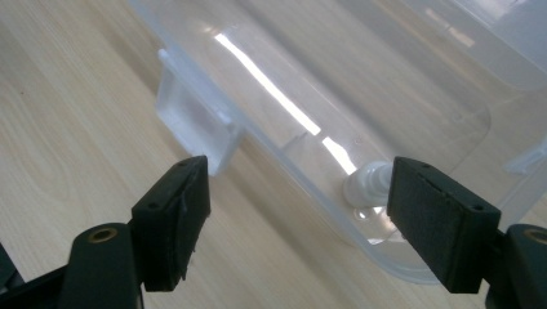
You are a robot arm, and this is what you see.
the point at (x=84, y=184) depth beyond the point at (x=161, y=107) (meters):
0.047
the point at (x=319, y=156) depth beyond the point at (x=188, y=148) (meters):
0.051
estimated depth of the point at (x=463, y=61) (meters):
0.255
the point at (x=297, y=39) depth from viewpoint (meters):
0.268
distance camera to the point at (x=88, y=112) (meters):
0.260
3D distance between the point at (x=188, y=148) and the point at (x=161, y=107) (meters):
0.037
